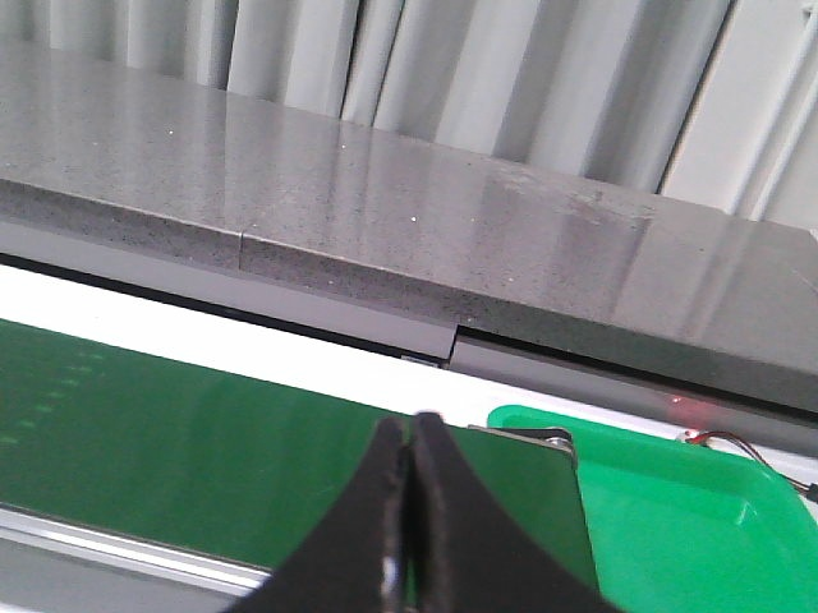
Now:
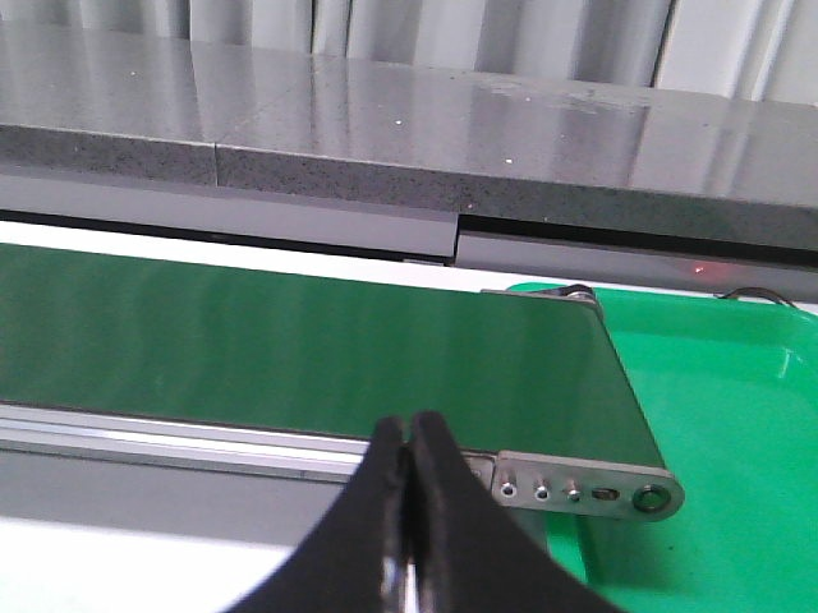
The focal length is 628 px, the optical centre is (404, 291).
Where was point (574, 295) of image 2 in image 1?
[553, 441]
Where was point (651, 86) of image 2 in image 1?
[656, 192]
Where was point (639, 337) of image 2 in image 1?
[610, 472]
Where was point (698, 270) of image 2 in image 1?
[676, 401]
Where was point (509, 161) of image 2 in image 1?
[510, 279]
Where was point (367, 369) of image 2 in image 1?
hidden
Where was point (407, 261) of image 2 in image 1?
[404, 358]
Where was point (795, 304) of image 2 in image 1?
[761, 455]
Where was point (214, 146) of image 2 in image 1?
[240, 235]
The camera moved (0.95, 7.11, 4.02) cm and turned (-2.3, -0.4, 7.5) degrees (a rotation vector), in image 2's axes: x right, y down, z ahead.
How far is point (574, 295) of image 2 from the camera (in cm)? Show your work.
In image 1: (553, 441)
Lens distortion: small
With the camera's turn undone = (553, 441) rotated by (2.3, 0.4, -7.5) degrees = (573, 394)
Parallax in y = 394 - 295 = 99 px
Pixels from centre = 394 - 291 = 103 px
Depth = (focal length × move down - pixels from centre × move ahead) / parallax = (628 × 7.11 - 103 × 4.02) / 99 = (4465.08 - 414.06) / 99 = 4051.02 / 99 = 40.9 cm
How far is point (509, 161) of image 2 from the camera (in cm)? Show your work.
In image 1: (510, 279)
Lens distortion: small
With the camera's turn undone = (510, 279) rotated by (2.3, 0.4, -7.5) degrees = (511, 240)
Parallax in y = 240 - 161 = 79 px
Pixels from centre = 240 - 291 = -51 px
Depth = (focal length × move down - pixels from centre × move ahead) / parallax = (628 × 7.11 - (-51) × 4.02) / 79 = (4465.08 - (-205.02)) / 79 = 4670.1 / 79 = 59.1 cm
